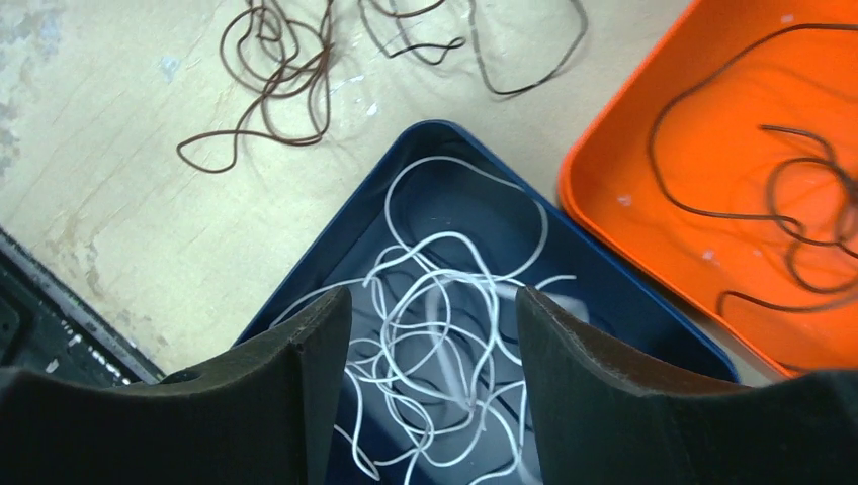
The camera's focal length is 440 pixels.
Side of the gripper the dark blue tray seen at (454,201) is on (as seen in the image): right
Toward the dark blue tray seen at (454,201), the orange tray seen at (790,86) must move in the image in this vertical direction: down.
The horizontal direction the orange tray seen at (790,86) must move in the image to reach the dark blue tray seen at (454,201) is left.
